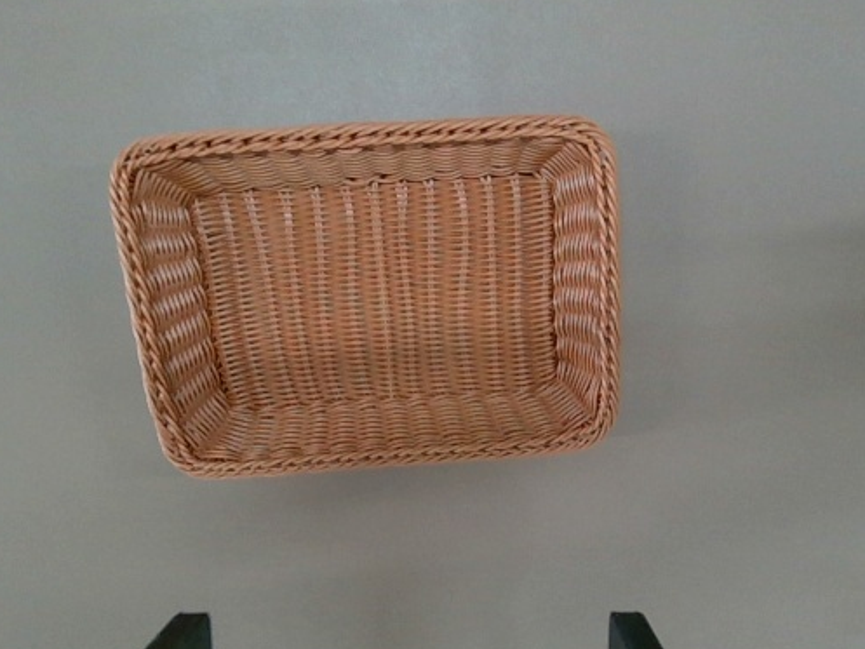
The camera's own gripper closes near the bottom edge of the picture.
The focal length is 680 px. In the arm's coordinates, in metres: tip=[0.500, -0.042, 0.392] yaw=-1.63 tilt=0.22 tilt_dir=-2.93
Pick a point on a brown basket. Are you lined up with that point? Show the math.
Brown basket: pixel (357, 294)
Going straight down, the gripper lands at: (411, 307)
Gap right in the picture ≈ -0.042 m
Gap up in the picture ≈ 0.012 m
Picture right, in the arm's axes = (cos(yaw), sin(yaw)) = (cos(-1.63), sin(-1.63)) = (-0.059, -0.998)
Picture up, in the arm's axes = (-sin(yaw), cos(yaw)) = (0.998, -0.059)
Move = gap right × picture right + gap up × picture up = -0.042 × (-0.059, -0.998) + 0.012 × (0.998, -0.059) = (0.014, 0.041) m
New position = tip + move = (0.500, -0.042) + (0.014, 0.041) = (0.514, -0.001) m
Length of the move = √(0.014² + 0.041²) = 0.043 m
Lined up (within 0.02 m)? 0.043 ≥ 0.02, so no
